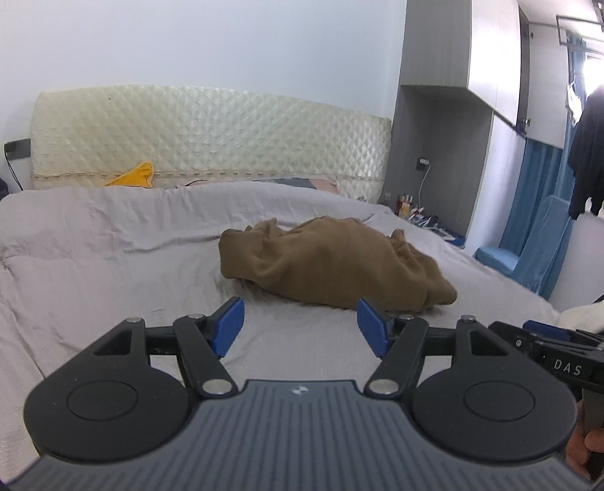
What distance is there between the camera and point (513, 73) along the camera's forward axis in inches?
49.86

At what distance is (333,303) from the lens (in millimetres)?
609

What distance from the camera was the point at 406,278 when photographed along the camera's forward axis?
22.94 inches

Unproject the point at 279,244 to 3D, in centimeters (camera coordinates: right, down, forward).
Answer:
(-4.9, 1.2, 59.7)

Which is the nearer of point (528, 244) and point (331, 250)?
point (331, 250)

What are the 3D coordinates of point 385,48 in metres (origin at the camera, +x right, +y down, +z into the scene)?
(0.528, -1.205, 1.445)

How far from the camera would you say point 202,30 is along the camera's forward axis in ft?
3.23

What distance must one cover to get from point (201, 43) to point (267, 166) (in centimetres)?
68.8

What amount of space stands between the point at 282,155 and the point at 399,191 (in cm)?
88.5

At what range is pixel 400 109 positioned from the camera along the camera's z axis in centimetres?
155.8

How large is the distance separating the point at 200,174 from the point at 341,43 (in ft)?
3.48

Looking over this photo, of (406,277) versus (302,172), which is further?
(302,172)

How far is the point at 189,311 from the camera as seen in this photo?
526mm

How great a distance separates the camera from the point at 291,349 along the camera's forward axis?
475 mm

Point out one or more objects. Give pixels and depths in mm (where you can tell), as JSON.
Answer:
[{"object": "bed", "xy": [94, 264], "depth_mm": 595}, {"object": "pale wall", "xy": [189, 45], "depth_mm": 991}, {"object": "bright window", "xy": [593, 68]}, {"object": "headboard", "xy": [211, 136], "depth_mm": 1122}, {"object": "garment", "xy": [332, 264], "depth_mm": 568}]

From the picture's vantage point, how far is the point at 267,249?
1.940 ft

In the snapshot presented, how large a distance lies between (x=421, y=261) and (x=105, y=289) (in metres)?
0.76

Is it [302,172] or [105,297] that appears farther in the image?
[302,172]
